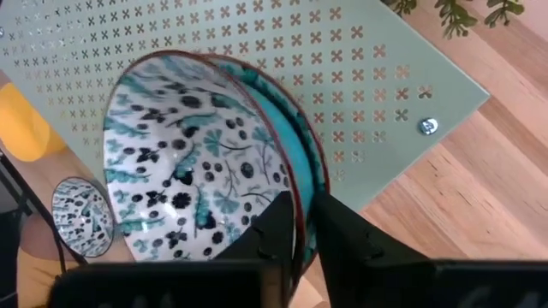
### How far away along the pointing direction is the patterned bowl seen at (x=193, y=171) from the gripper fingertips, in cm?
4.9 cm

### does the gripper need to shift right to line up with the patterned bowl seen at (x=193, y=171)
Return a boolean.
false

